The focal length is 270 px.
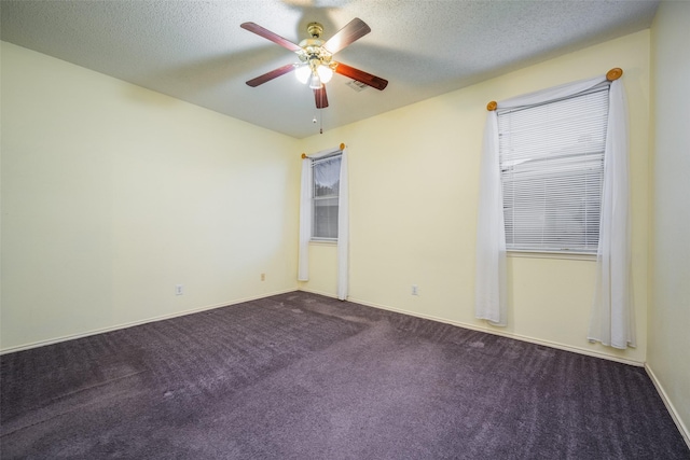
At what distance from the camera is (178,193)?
10.5 feet

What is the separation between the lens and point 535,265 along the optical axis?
8.02ft

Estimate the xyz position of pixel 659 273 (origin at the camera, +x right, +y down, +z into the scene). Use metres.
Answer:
(2.06, 0.28, 1.76)

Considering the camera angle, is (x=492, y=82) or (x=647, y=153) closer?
(x=647, y=153)

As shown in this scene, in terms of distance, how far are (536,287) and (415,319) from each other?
1245mm

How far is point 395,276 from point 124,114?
347 centimetres

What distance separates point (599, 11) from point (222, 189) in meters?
3.92

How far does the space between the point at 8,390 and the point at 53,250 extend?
1.20 m

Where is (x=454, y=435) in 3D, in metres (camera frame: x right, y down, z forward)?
(0.56, 1.06, 1.38)

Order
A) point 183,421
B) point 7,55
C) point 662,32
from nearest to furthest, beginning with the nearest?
point 183,421 → point 662,32 → point 7,55

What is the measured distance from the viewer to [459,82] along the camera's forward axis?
2.75 m

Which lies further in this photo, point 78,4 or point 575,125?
point 575,125

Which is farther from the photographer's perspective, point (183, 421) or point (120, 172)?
point (120, 172)

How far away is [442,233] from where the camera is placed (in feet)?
9.79

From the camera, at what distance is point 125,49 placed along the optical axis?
2.27m

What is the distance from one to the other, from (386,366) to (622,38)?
311 centimetres

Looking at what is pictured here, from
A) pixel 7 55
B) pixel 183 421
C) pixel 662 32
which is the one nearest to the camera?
pixel 183 421

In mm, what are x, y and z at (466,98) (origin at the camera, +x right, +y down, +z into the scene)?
(1279, -1387, 2838)

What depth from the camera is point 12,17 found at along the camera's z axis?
1.94 m

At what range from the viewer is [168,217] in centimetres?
312

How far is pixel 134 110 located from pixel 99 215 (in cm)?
116

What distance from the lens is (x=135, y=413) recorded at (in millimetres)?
1534

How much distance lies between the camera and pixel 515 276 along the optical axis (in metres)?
2.53
